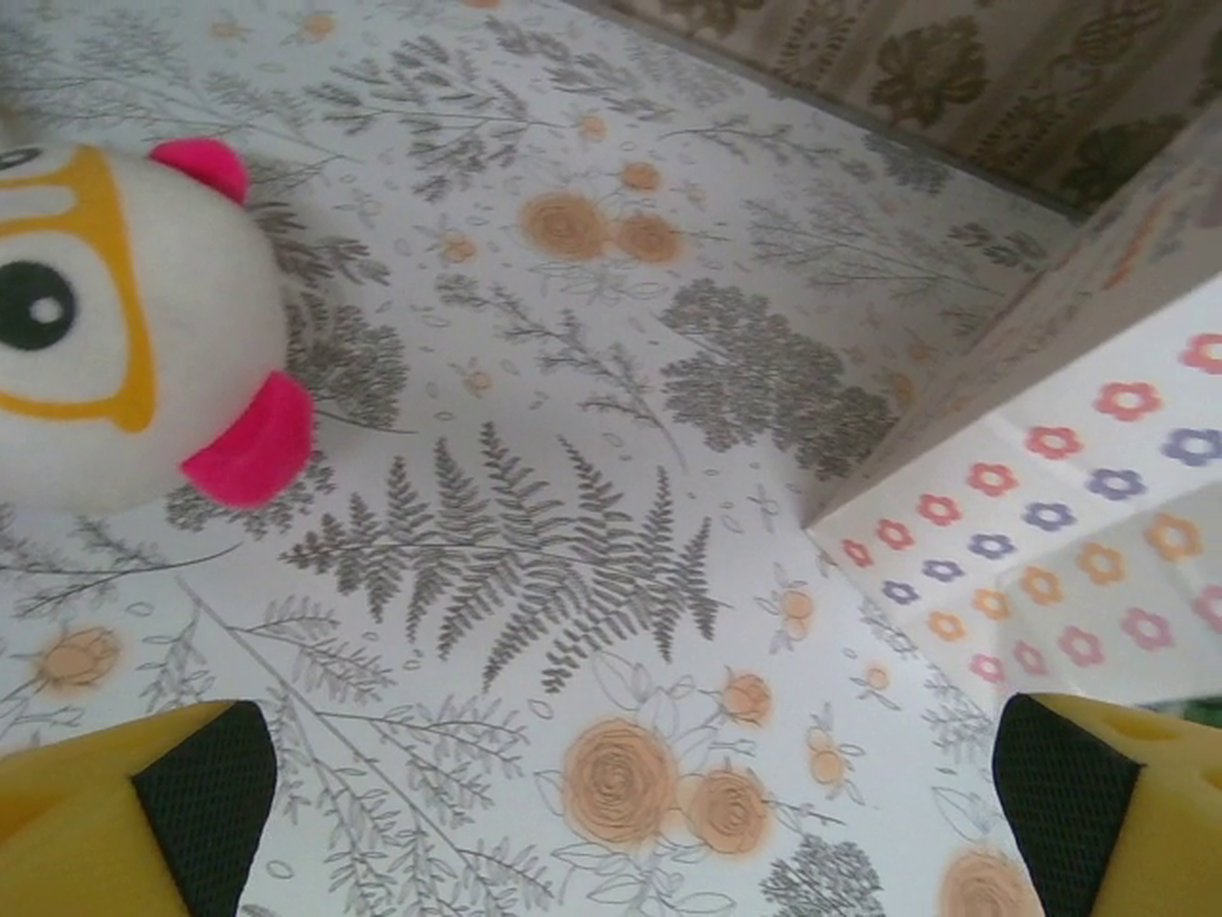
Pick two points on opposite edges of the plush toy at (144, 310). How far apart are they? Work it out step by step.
True size ≈ 9.9 cm
Endpoints: (144, 159), (144, 501)
Size in pixels = 501 - 159 = 342 px
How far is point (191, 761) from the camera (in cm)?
7.9
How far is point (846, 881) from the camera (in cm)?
26.1
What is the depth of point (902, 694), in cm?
29.7
